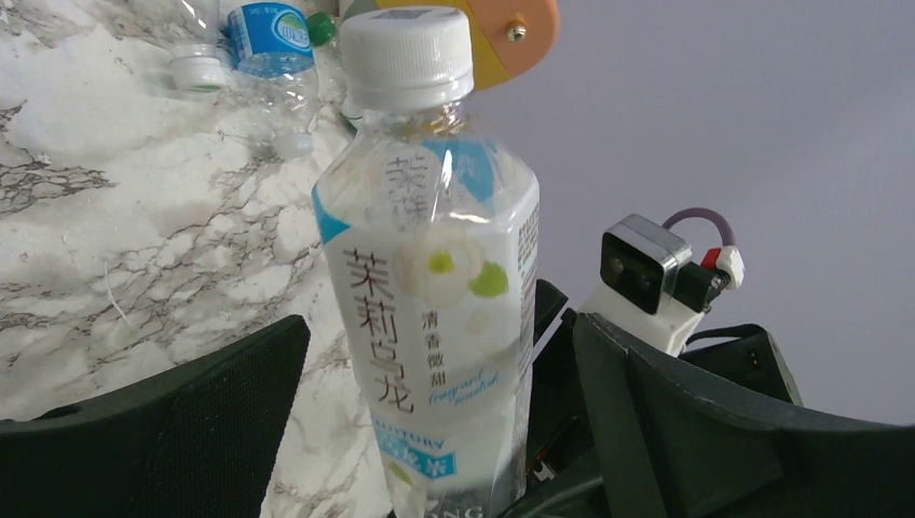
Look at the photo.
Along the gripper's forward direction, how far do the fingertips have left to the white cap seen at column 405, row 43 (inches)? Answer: 0.9 inches
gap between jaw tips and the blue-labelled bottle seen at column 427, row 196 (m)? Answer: 0.052 metres
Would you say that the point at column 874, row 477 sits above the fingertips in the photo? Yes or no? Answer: no
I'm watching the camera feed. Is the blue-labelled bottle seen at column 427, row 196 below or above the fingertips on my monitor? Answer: above
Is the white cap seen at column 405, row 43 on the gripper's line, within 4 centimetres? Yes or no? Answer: no
